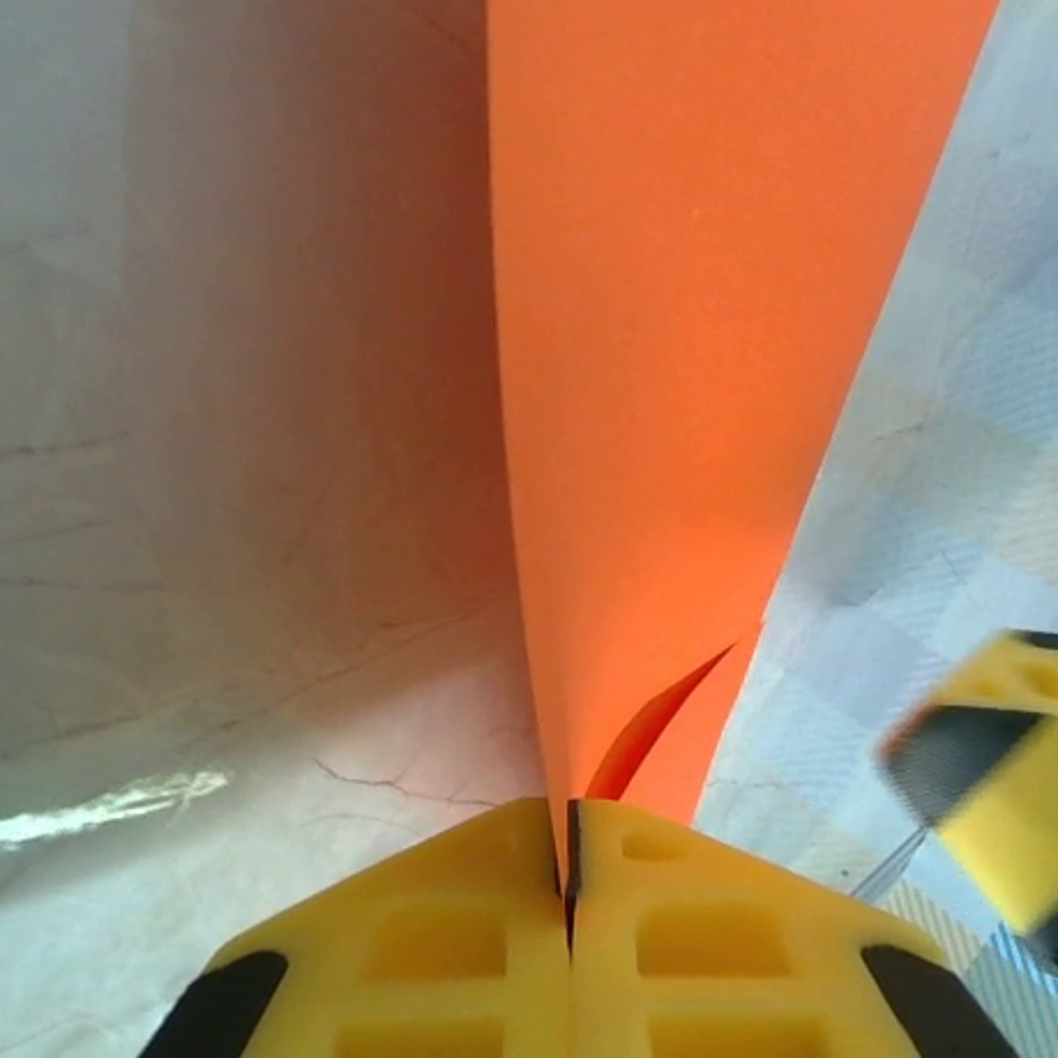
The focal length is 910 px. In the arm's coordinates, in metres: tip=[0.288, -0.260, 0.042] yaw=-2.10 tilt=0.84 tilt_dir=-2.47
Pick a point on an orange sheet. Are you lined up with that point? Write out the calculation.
Orange sheet: at (720, 123)
Spot straight below the gripper: (415, 714)
Gap right in the picture ≈ 0.045 m
Gap up in the picture ≈ 0.056 m
Picture right, in the arm's axes = (cos(yaw), sin(yaw)) = (cos(-2.10), sin(-2.10)) = (-0.505, -0.863)
Picture up, in the arm's axes = (-sin(yaw), cos(yaw)) = (0.863, -0.505)
Move = gap right × picture right + gap up × picture up = 0.045 × (-0.505, -0.863) + 0.056 × (0.863, -0.505) = (0.026, -0.067) m
New position = tip + move = (0.288, -0.260) + (0.026, -0.067) = (0.314, -0.327) m
Length of the move = √(0.026² + (-0.067)²) = 0.072 m
Lined up (within 0.02 m)? 0.072 ≥ 0.02, so no
